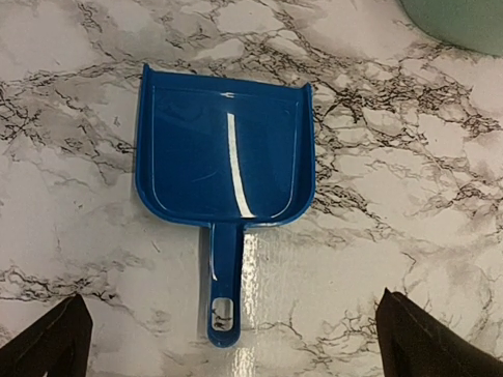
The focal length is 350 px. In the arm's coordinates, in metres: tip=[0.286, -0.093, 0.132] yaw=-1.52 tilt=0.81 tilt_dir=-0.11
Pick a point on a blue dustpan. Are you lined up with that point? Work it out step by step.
Blue dustpan: pixel (227, 165)
Where the gripper would land, going straight down: (203, 291)
Error right in the image ≈ 0.015 m
Error up in the image ≈ 0.084 m
Image right, in the arm's axes = (cos(yaw), sin(yaw)) = (cos(-1.52), sin(-1.52)) = (0.051, -0.999)
Image up, in the arm's axes = (-sin(yaw), cos(yaw)) = (0.999, 0.051)
Move = error right × image right + error up × image up = 0.015 × (0.051, -0.999) + 0.084 × (0.999, 0.051) = (0.085, -0.011) m
Target = tip + move = (0.286, -0.093) + (0.085, -0.011) = (0.371, -0.104) m
Length of the move = √(0.085² + (-0.011)²) = 0.086 m
Lined up (within 0.02 m)? 0.086 ≥ 0.02, so no
